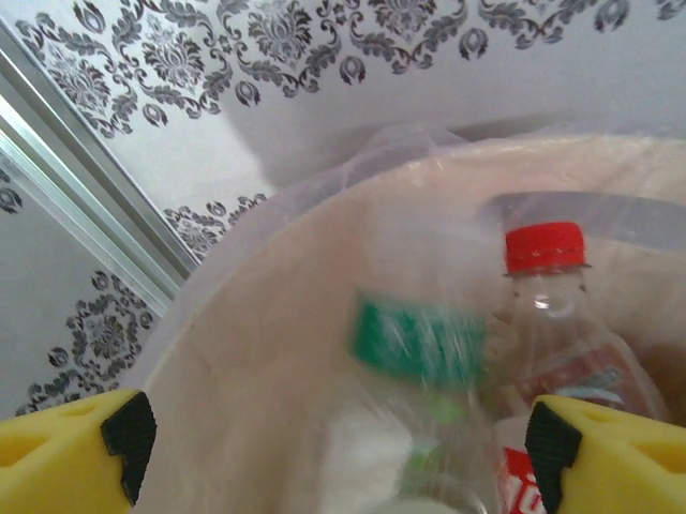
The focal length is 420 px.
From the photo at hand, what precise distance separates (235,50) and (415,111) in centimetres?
10.0

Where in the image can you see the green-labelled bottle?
[423,343]

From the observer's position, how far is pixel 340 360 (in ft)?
0.713

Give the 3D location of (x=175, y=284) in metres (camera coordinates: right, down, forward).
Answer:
(-0.129, 0.019, 0.338)

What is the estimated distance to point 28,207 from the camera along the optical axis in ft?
0.820

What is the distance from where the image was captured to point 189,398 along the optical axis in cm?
15.1

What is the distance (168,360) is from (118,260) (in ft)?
0.631

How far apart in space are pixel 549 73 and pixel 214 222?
233mm

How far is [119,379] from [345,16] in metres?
0.282

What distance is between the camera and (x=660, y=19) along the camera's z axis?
7.40 inches

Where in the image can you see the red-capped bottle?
(547,311)

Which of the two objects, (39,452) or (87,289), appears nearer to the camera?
(39,452)

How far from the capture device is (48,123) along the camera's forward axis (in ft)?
0.773

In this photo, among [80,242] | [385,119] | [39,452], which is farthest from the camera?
[80,242]

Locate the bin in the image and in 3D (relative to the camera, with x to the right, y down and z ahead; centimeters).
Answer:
[268,320], at (-2.8, 2.5, 17.7)

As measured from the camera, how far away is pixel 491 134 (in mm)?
240

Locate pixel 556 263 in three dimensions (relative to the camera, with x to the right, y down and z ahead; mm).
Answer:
(88, 1, 168)

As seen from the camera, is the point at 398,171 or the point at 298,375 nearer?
the point at 398,171

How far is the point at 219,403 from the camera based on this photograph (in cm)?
16.3

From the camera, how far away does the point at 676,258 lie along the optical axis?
0.174m
